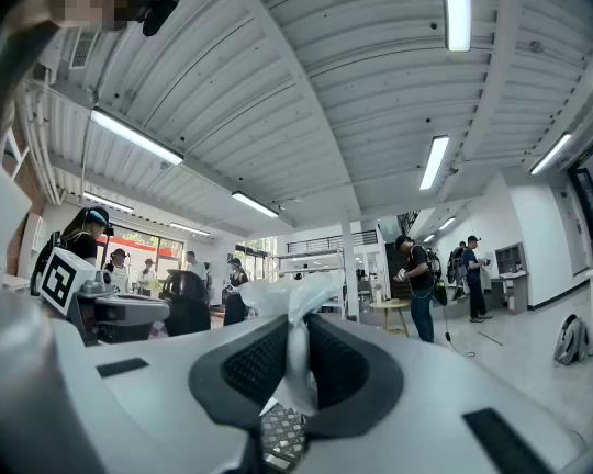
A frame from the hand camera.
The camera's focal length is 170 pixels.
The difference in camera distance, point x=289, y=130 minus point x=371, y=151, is -0.30m.
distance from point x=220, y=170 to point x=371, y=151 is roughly 2.40m
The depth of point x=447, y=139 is 1.25m.
